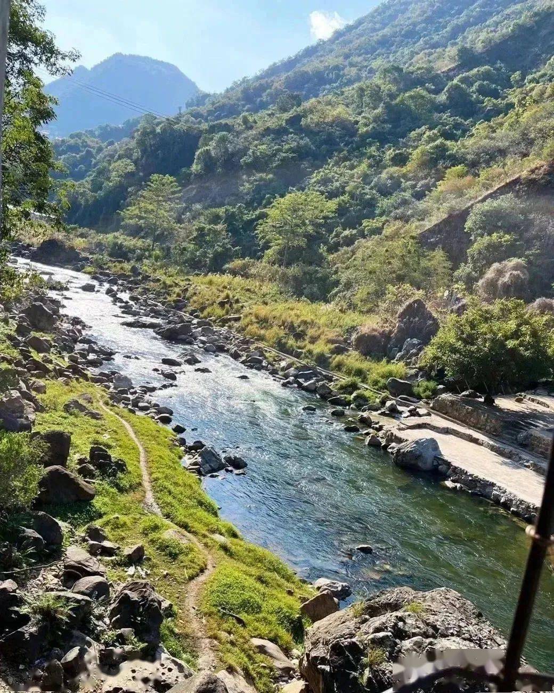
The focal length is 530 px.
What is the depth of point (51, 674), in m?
5.562
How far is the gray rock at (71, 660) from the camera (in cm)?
587.1
